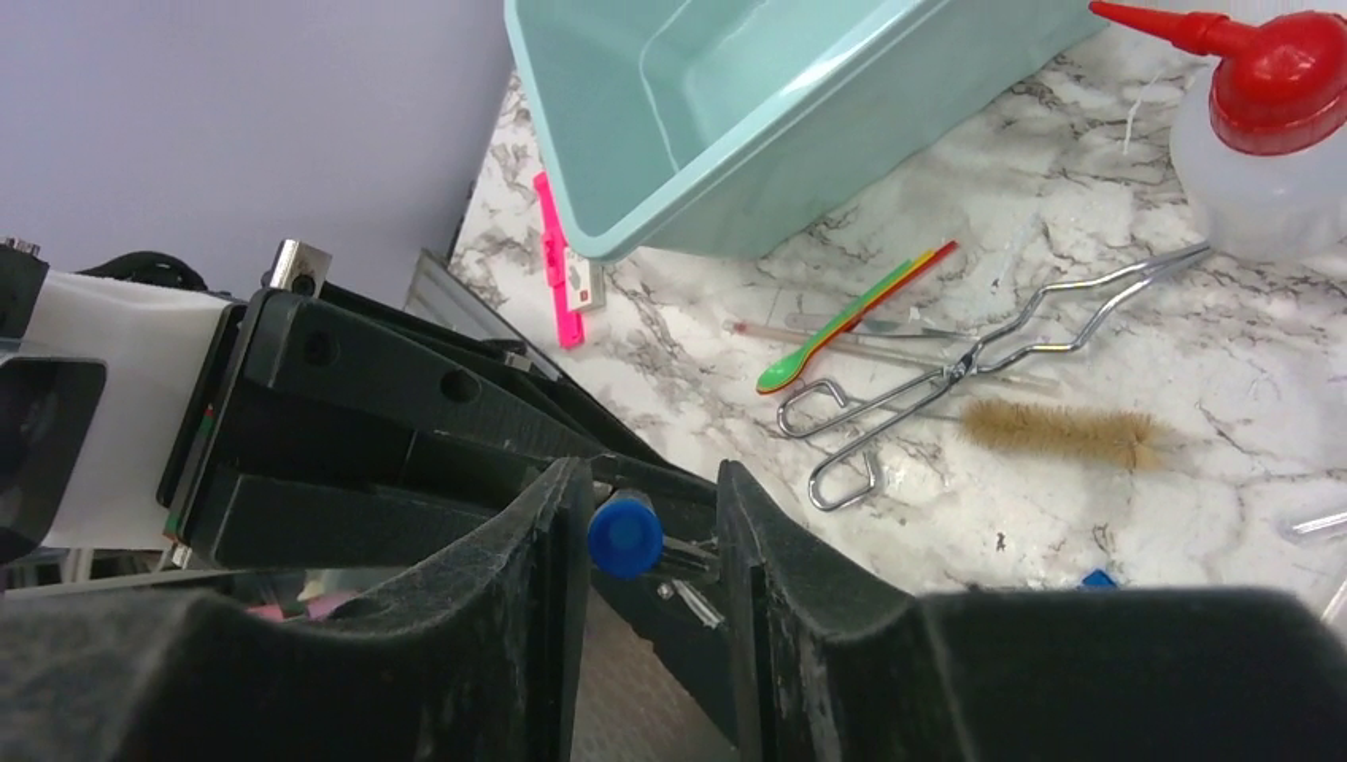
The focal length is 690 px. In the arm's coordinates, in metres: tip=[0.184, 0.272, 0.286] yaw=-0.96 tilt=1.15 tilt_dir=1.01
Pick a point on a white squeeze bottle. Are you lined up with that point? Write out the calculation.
White squeeze bottle: at (1260, 134)
Spot straight below the gripper: (1019, 469)
Offset right in the picture ≈ 0.107 m
Offset up in the picture ≈ 0.094 m
Picture right, in the arm's axes = (cos(yaw), sin(yaw)) = (cos(-0.96), sin(-0.96)) = (0.574, -0.819)
Picture up, in the arm's axes = (-sin(yaw), cos(yaw)) = (0.819, 0.574)
Move = offset right × picture right + offset up × picture up = 0.107 × (0.574, -0.819) + 0.094 × (0.819, 0.574) = (0.138, -0.034) m
Target = tip + move = (0.184, 0.272) + (0.138, -0.034) = (0.322, 0.238) m
Length of the move = √(0.138² + (-0.034)²) = 0.142 m
Lined up (within 0.02 m)? 0.142 ≥ 0.02, so no
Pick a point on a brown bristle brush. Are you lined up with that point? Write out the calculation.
Brown bristle brush: at (1012, 427)
Spot straight below the gripper: (1019, 469)
Offset right in the picture ≈ -0.001 m
Offset up in the picture ≈ 0.021 m
Picture right, in the arm's axes = (cos(yaw), sin(yaw)) = (cos(-0.96), sin(-0.96)) = (0.574, -0.819)
Picture up, in the arm's axes = (-sin(yaw), cos(yaw)) = (0.819, 0.574)
Move = offset right × picture right + offset up × picture up = -0.001 × (0.574, -0.819) + 0.021 × (0.819, 0.574) = (0.017, 0.013) m
Target = tip + move = (0.184, 0.272) + (0.017, 0.013) = (0.201, 0.285) m
Length of the move = √(0.017² + 0.013²) = 0.021 m
Lined up (within 0.02 m)? 0.021 ≥ 0.02, so no
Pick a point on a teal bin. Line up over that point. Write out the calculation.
Teal bin: at (652, 67)
Spot straight below the gripper: (1019, 469)
Offset right in the picture ≈ -0.208 m
Offset up in the picture ≈ 0.286 m
Picture right, in the arm's axes = (cos(yaw), sin(yaw)) = (cos(-0.96), sin(-0.96)) = (0.574, -0.819)
Picture up, in the arm's axes = (-sin(yaw), cos(yaw)) = (0.819, 0.574)
Move = offset right × picture right + offset up × picture up = -0.208 × (0.574, -0.819) + 0.286 × (0.819, 0.574) = (0.115, 0.335) m
Target = tip + move = (0.184, 0.272) + (0.115, 0.335) = (0.299, 0.607) m
Length of the move = √(0.115² + 0.335²) = 0.354 m
Already lined up (within 0.02 m)? 0.354 ≥ 0.02, so no
